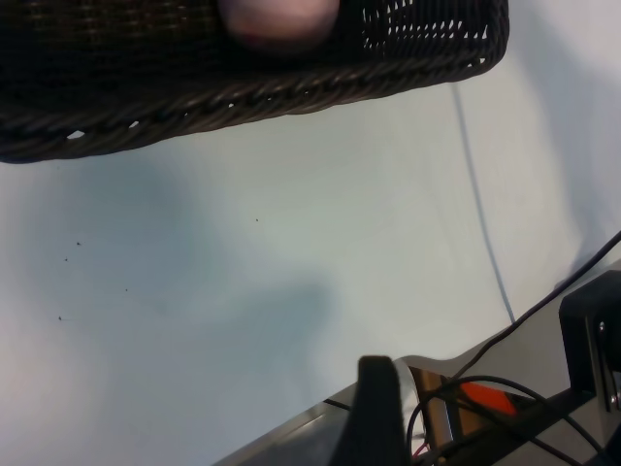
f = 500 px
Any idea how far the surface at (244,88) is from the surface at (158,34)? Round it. 8cm
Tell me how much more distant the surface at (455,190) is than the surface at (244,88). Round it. 18cm
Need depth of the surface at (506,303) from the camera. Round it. 42cm
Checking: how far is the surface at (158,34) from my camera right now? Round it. 25cm
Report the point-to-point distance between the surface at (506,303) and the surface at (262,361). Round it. 23cm
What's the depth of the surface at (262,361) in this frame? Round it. 30cm
